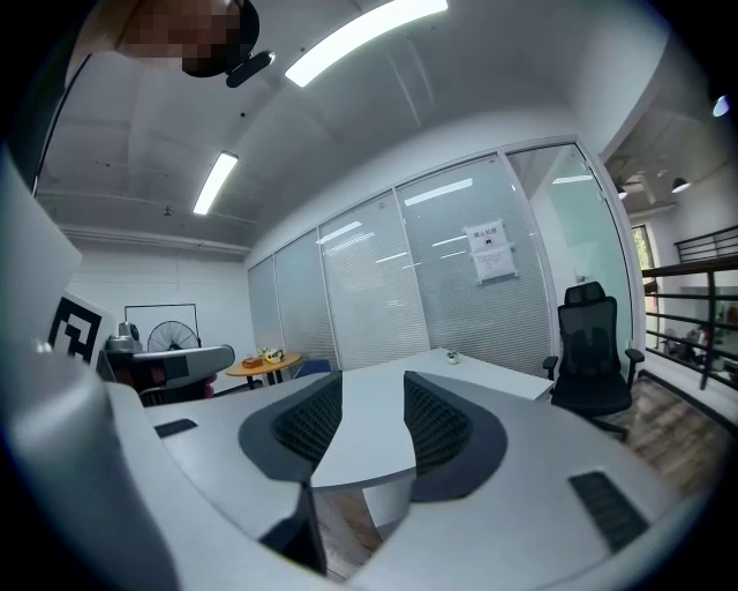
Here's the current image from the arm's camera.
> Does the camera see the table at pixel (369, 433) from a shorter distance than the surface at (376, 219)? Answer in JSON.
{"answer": true}
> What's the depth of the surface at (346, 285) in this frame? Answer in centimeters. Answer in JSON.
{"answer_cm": 208.6}
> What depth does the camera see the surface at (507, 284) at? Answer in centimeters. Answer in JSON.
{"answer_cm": 127.6}
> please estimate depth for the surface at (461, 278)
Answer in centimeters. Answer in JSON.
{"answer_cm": 146.8}
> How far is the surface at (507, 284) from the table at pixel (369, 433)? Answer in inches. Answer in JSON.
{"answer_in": 59.2}
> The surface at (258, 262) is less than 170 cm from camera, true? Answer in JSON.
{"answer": false}
